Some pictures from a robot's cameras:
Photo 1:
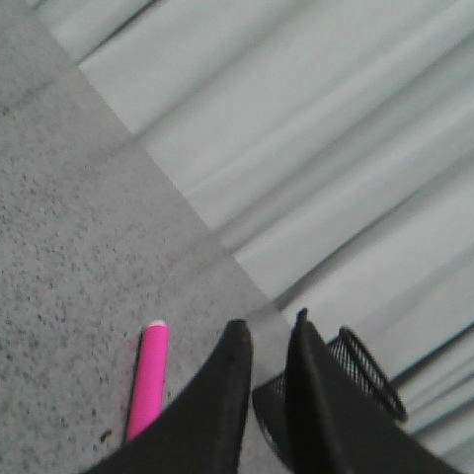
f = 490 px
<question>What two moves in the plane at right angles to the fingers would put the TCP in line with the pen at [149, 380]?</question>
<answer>0.066m left, 0.108m down</answer>
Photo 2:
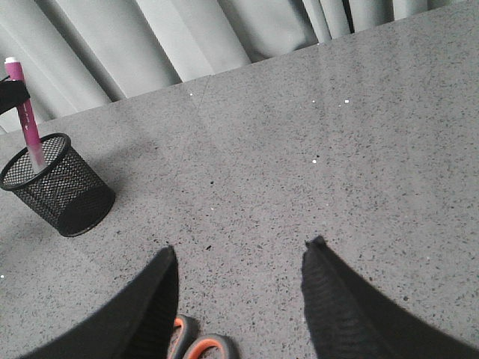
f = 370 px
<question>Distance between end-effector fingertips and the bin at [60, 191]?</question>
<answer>0.356m</answer>
